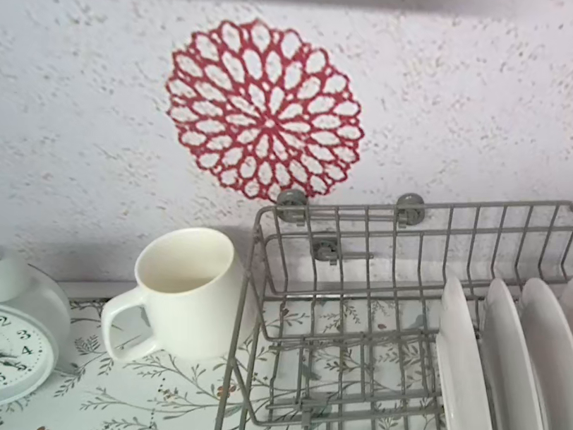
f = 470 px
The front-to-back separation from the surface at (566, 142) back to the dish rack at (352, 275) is 4 in.
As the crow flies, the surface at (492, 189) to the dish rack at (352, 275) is 7 in.
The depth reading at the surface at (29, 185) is 22 in.
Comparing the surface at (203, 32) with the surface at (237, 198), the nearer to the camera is the surface at (203, 32).
